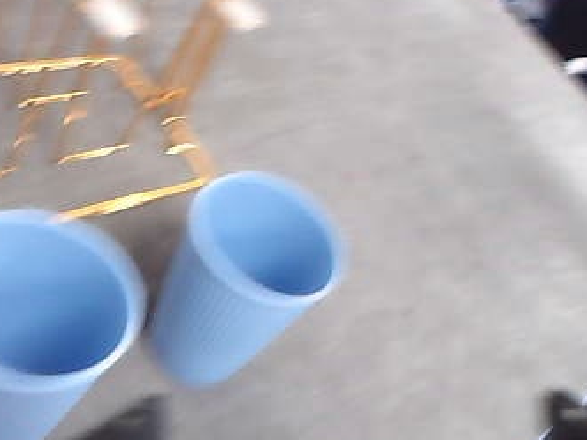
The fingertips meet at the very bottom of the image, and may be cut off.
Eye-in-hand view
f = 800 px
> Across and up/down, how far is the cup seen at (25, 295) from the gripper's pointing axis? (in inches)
left 6.0 inches, then down 3.0 inches
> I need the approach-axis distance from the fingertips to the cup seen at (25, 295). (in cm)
22.7 centimeters
